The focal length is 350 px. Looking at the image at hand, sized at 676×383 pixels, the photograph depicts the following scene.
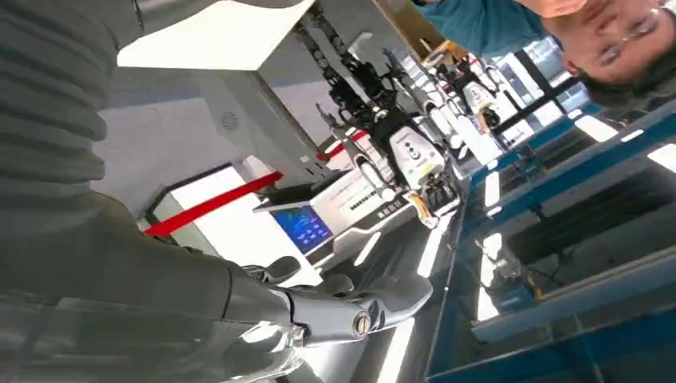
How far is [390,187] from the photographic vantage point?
237.1 cm

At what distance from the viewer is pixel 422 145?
2256mm

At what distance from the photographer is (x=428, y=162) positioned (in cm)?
224.7

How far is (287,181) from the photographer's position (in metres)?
1.601

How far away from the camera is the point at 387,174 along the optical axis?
2385 millimetres

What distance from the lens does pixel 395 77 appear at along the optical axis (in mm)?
2372

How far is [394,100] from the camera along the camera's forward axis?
2.363m

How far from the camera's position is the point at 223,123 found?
5.309ft
